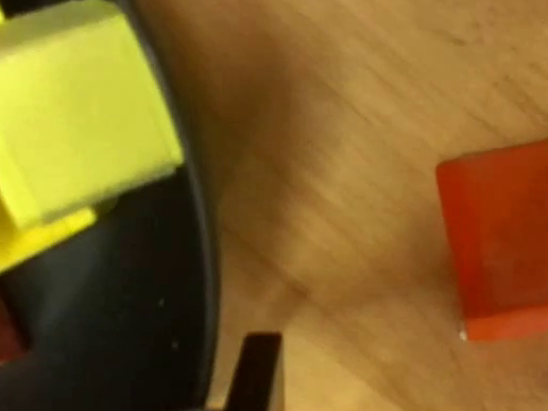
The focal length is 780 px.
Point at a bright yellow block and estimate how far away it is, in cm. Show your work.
Position in the image: (48, 79)
Opposite edges: (22, 16), (99, 202)
Apparent size = √((99 − 22)² + (202 − 16)²) = 201 px
Physical size ≈ 3.6 cm
Depth = focal length × physical size ÷ apparent size = 780 × 3.6 ÷ 201 = 14.0 cm
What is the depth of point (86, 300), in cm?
18.6
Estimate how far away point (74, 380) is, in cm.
18.5
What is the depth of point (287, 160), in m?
0.182
